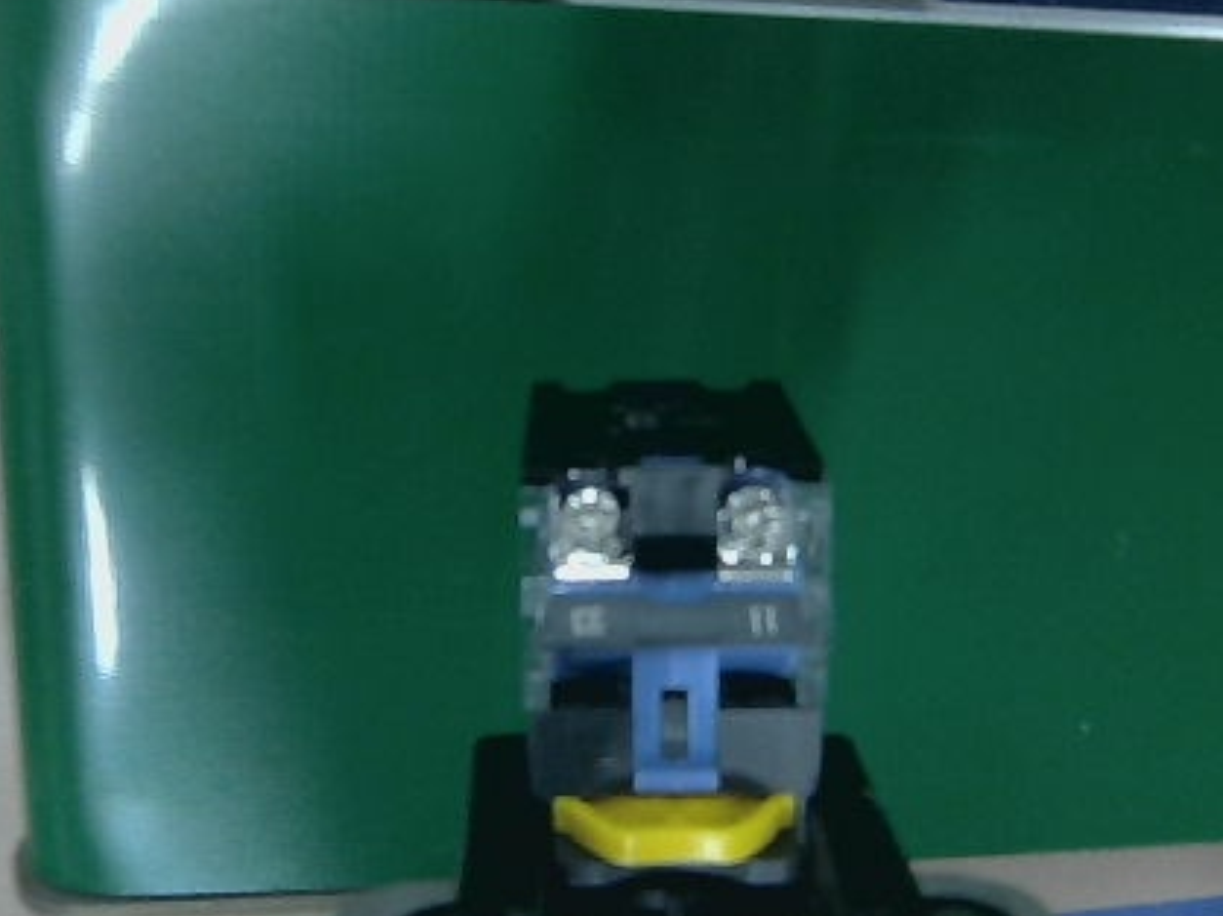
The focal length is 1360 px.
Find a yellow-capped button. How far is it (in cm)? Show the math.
Position in the image: (636, 832)
Endpoints: (560, 833), (785, 829)
Apparent size = sqrt((785 - 560)^2 + (833 - 829)^2) = 225 px
Actual size: about 2.3 cm
Distance from the camera = focal length * actual size / apparent size = 1360 * 2.3 / 225 = 13.9 cm
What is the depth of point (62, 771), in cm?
21.5
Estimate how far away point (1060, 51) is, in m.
0.201
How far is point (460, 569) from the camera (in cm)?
21.4
